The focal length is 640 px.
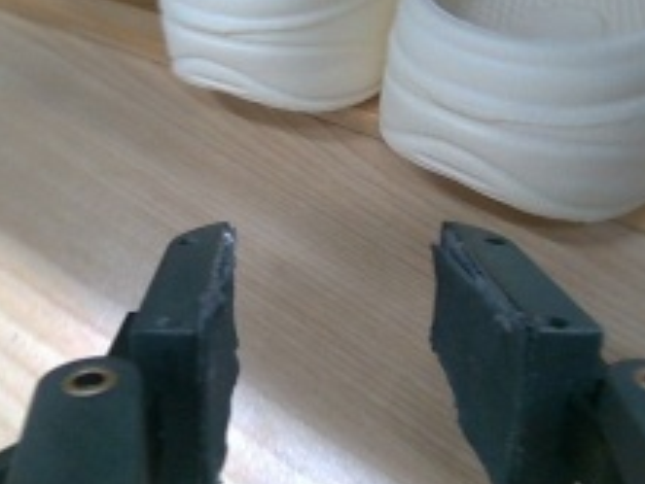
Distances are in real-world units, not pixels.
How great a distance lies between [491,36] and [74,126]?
16.4cm

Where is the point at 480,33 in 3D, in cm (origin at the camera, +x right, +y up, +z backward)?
(3.8, 5.0, -15.5)

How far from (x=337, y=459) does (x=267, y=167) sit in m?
0.105

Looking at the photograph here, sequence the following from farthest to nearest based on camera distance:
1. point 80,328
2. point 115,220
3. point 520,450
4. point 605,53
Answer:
1. point 115,220
2. point 80,328
3. point 605,53
4. point 520,450

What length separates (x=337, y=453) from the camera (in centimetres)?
15.2

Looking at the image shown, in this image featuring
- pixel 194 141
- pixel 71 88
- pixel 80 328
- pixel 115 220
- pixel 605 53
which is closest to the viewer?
pixel 605 53

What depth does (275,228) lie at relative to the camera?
0.657 feet

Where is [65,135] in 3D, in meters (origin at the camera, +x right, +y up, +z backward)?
(-0.100, 0.041, -0.240)

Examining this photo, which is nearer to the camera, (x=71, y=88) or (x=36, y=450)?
(x=36, y=450)

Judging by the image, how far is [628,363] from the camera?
0.245 feet

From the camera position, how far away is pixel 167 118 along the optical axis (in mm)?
241

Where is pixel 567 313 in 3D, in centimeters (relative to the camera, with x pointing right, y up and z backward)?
(2.9, -0.9, -7.8)

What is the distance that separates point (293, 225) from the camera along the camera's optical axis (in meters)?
0.200

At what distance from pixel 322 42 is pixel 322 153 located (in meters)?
0.041

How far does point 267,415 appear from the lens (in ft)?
0.525

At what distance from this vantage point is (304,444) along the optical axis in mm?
154

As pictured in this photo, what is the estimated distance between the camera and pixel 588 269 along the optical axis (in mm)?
181

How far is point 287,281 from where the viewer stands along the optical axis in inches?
7.34

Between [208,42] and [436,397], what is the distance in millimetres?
124

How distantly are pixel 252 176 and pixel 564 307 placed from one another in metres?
0.151

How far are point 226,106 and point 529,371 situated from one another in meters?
0.191

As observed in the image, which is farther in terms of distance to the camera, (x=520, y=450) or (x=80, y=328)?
(x=80, y=328)
